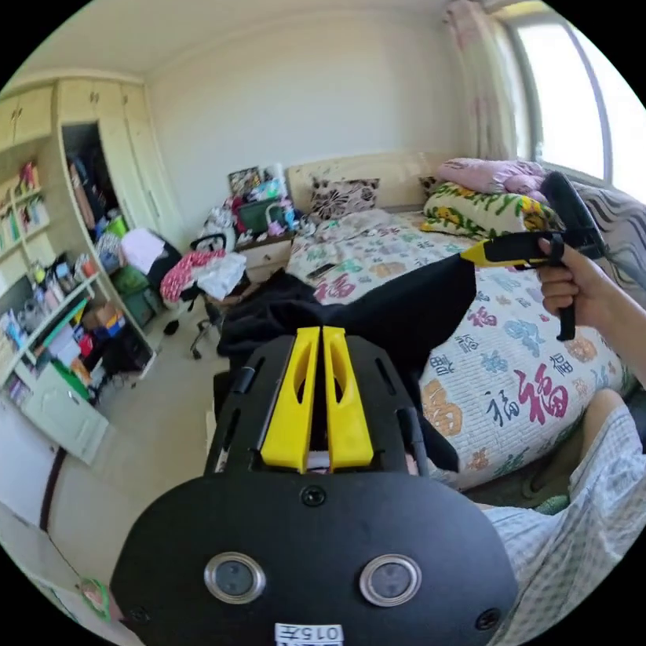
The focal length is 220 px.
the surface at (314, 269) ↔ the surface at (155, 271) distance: 119.1 cm
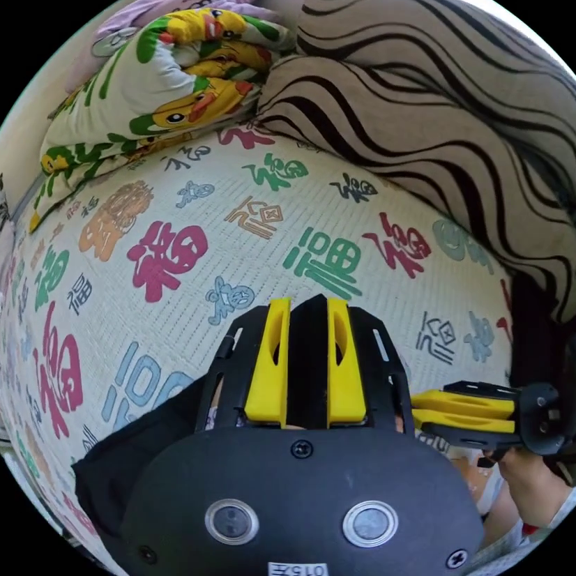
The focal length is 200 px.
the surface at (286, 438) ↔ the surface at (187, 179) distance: 45.0 cm
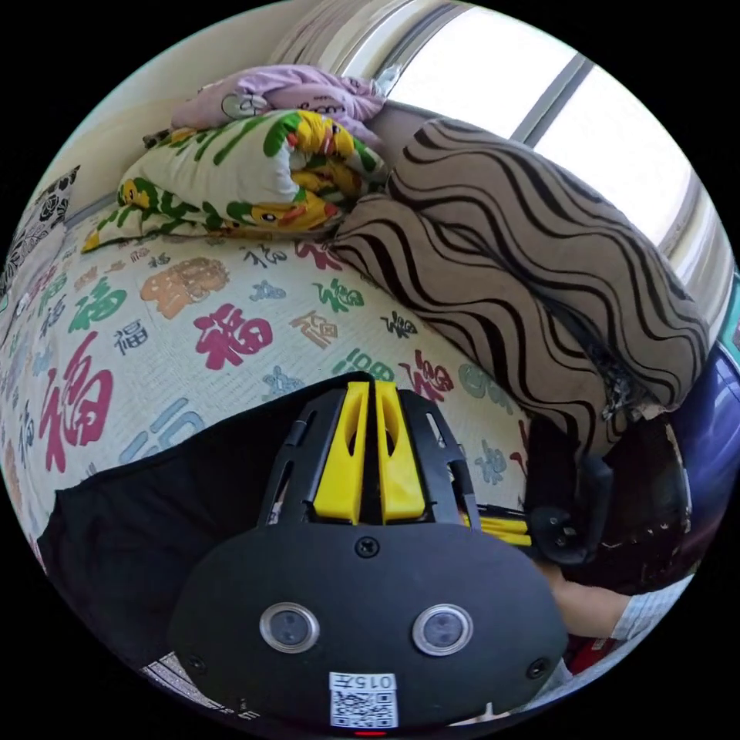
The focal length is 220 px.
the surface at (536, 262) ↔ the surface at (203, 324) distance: 70.7 cm
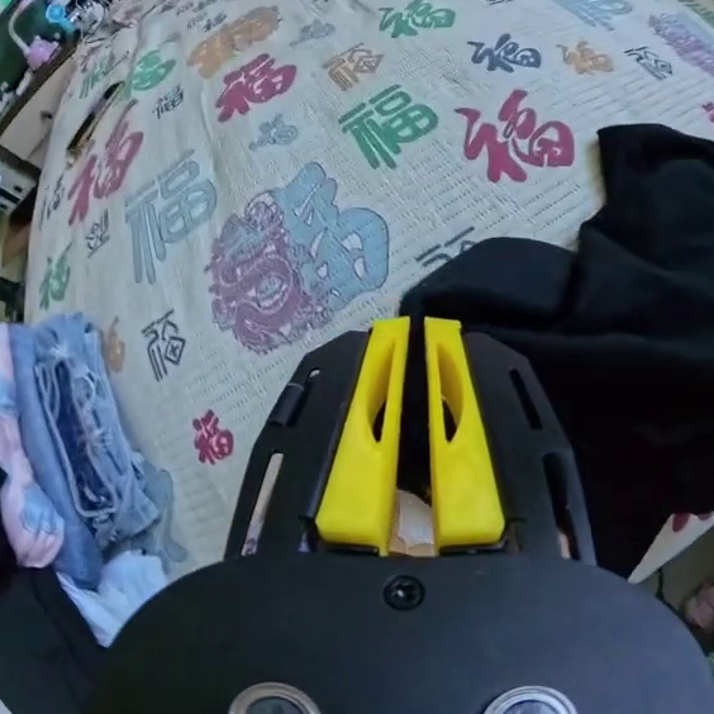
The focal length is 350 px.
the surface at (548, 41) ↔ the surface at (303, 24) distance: 40.1 cm
